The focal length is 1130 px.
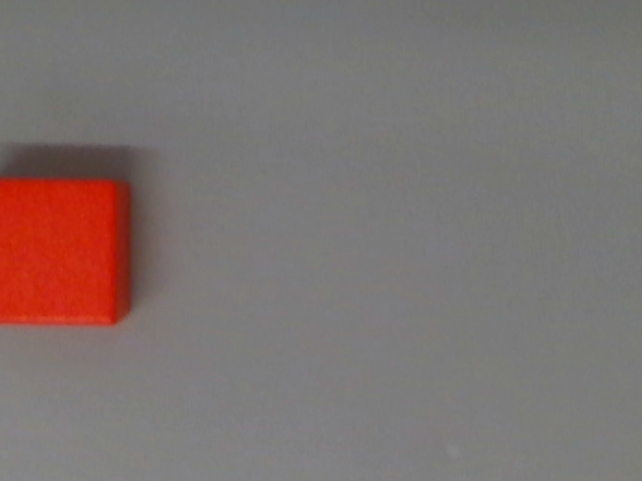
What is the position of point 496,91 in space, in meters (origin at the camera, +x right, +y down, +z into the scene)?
(0.055, -0.047, 0.356)

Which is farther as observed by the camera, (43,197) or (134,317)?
(134,317)

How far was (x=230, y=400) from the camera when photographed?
1.191 feet

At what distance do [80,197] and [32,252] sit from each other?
2.2 centimetres

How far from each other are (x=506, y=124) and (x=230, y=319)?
10.7 centimetres

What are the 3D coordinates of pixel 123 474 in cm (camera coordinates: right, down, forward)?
(-6.4, 7.5, 36.5)

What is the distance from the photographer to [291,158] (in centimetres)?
35.9

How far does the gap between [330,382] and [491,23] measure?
0.409ft

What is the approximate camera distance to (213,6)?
0.358 meters

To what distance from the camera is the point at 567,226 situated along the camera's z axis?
0.357 metres

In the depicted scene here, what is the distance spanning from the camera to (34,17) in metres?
0.360

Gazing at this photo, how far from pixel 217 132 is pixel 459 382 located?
0.111m

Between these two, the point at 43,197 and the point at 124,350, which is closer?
the point at 43,197

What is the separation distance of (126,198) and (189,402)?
0.068m

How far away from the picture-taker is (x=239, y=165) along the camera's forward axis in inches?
14.17

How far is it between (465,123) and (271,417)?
0.369 ft

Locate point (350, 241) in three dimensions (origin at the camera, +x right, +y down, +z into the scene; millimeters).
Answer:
(9, 0, 360)

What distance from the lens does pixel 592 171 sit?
1.166ft

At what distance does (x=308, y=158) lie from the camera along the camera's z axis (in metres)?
0.359

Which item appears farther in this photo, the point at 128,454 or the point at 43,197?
the point at 128,454

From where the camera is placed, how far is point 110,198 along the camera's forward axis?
1.119ft
